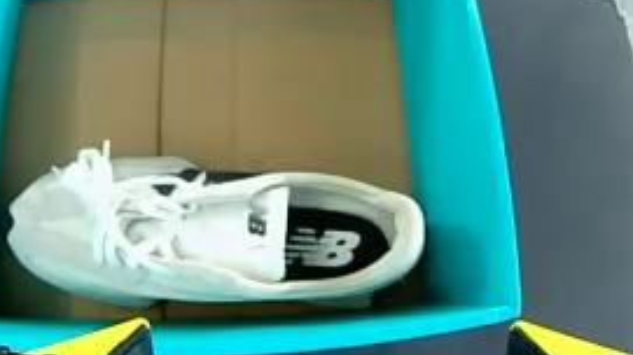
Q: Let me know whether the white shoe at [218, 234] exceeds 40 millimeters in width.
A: yes
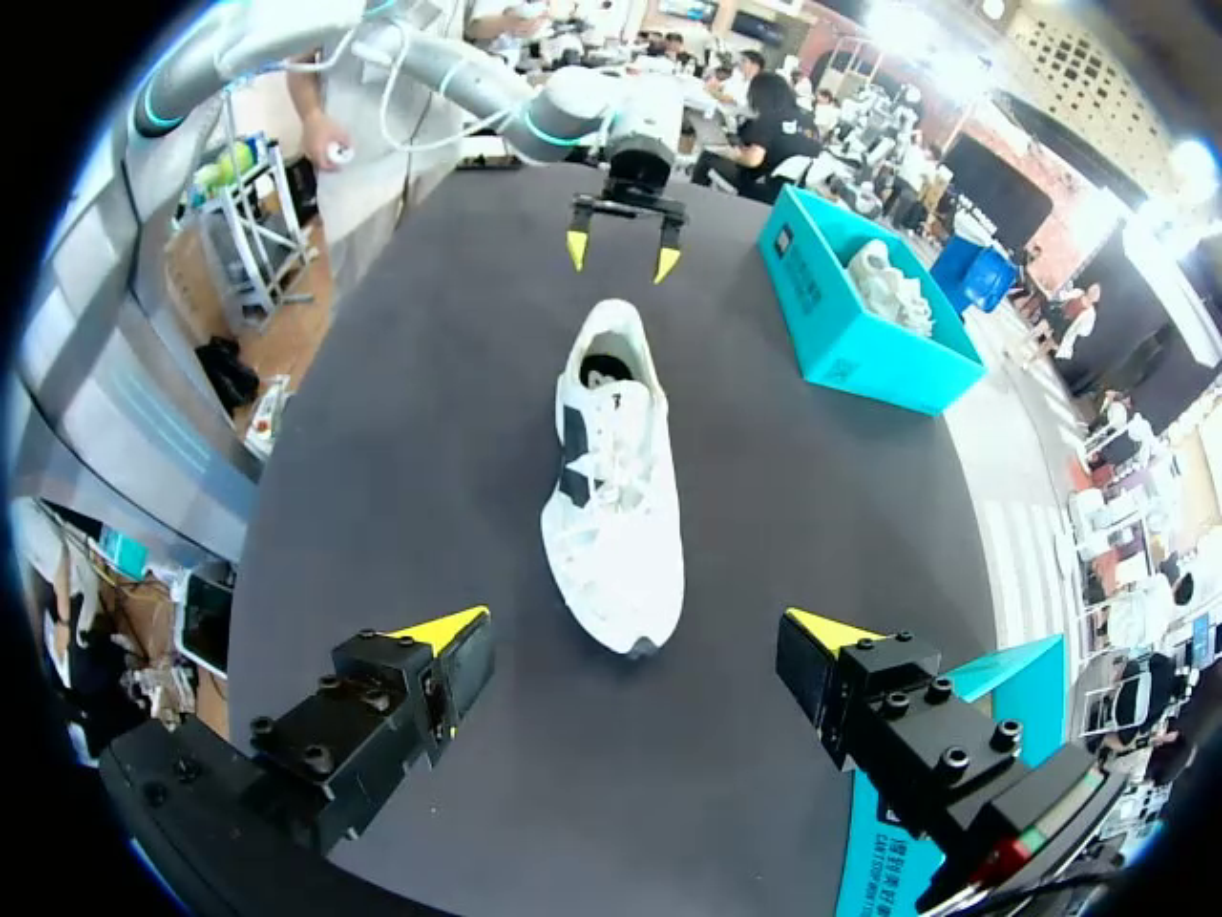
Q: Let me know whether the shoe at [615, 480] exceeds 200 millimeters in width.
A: no
